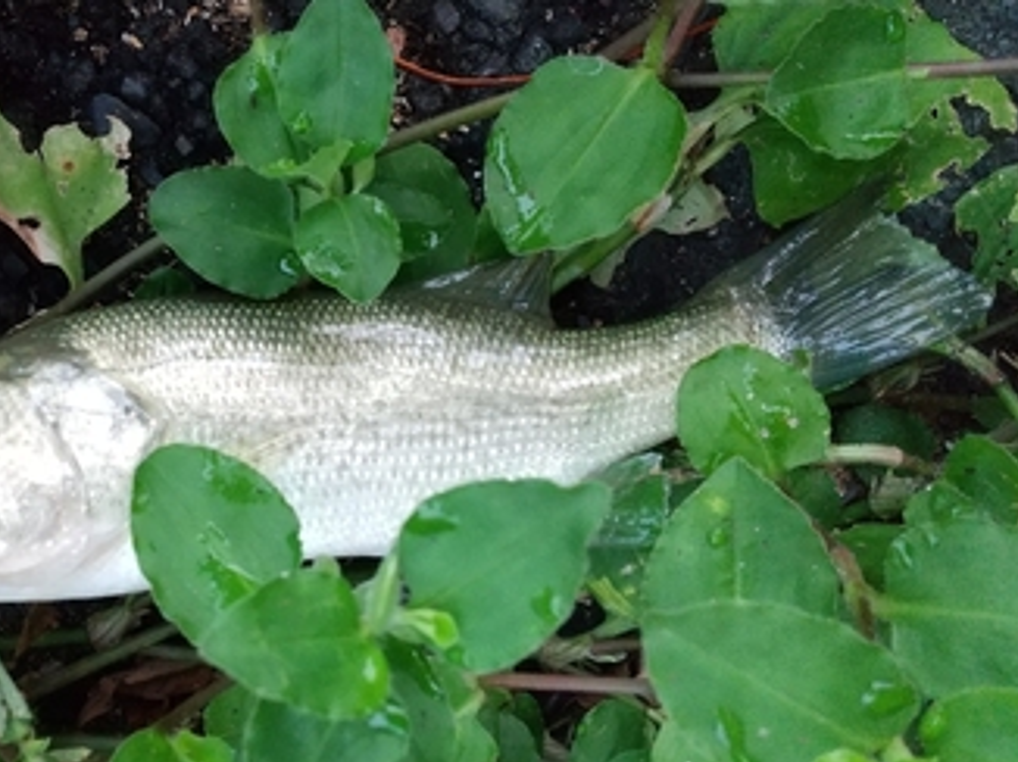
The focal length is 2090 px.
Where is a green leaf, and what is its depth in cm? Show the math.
Position in the image: (775, 685)
Edge pixels: (647, 654), (910, 719)
Size in the image = sqrt((910 - 647)^2 + (719 - 654)^2) = 271 px
Real size: about 4.6 cm
Distance from the camera = focal length * real size / size in the image = 2090 * 4.6 / 271 = 35.5 cm
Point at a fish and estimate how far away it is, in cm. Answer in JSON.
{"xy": [316, 407], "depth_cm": 45.4}
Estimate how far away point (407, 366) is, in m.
0.459
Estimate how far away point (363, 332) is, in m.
0.459
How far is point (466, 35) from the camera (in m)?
0.513
